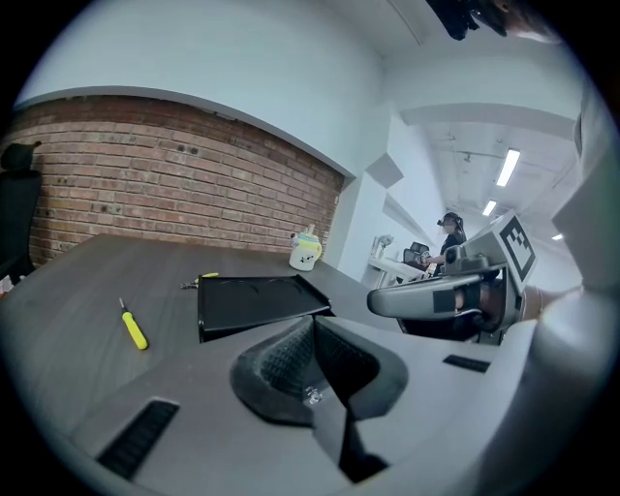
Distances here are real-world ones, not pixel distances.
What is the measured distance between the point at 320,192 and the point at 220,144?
72.2cm

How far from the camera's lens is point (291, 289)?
322 mm

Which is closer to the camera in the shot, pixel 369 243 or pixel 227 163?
pixel 227 163

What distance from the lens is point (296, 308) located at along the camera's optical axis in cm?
25.7

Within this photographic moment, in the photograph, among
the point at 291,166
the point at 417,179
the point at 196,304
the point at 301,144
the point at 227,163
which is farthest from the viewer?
the point at 417,179

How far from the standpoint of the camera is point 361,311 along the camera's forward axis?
1.410 feet

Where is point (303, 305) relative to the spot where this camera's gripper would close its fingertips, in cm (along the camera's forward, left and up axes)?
(16.3, 2.3, -6.5)

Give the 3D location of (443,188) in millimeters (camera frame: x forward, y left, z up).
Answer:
(2948, -3496, 1512)

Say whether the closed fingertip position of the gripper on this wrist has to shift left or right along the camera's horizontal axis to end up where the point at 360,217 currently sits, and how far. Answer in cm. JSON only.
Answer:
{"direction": "right", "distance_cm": 38.8}

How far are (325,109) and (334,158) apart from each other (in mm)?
334

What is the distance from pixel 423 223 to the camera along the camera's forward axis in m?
2.375

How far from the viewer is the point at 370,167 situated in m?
0.989

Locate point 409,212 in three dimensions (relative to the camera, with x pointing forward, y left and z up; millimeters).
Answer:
(1801, -1372, 459)

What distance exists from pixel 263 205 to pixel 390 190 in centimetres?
126.8

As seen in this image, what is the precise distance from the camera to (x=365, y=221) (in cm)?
117.3

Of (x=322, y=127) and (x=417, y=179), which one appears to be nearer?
(x=322, y=127)

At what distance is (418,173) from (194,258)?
269.1 centimetres

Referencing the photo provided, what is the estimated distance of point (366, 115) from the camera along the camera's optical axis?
956 mm

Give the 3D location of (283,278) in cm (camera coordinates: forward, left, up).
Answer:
(36.0, 7.0, -8.4)

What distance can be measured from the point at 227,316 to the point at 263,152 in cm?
86.9

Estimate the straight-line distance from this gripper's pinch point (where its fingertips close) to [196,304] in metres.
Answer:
0.306

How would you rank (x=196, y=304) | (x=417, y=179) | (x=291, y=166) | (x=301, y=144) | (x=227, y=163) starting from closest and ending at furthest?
(x=196, y=304) → (x=227, y=163) → (x=301, y=144) → (x=291, y=166) → (x=417, y=179)

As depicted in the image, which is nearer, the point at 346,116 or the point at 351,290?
the point at 351,290

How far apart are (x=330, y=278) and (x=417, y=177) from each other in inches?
85.77

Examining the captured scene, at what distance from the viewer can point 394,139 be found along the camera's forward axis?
88.9 cm

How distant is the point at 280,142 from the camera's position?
780mm

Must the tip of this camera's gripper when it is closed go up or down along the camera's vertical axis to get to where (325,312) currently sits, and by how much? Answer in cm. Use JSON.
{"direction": "down", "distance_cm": 8.2}
